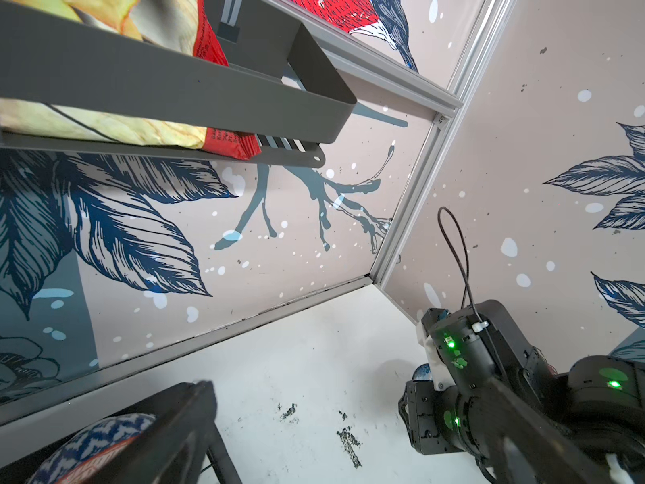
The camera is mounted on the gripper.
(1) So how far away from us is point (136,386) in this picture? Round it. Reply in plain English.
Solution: Roughly 37 centimetres.
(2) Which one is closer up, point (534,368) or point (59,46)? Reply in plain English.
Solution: Point (59,46) is the nearer one.
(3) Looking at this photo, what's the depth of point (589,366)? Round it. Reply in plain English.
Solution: The camera is 20 centimetres from point (589,366).
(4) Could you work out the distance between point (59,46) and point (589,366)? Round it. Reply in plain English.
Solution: It comes to 36 centimetres.
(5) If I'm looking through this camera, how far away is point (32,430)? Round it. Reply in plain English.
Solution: The depth is 31 centimetres.
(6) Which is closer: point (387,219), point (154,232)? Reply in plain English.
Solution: Point (154,232) is closer to the camera.
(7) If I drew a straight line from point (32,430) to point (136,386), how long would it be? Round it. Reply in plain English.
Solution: Roughly 9 centimetres.
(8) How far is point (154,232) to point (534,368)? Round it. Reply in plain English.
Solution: I get 42 centimetres.
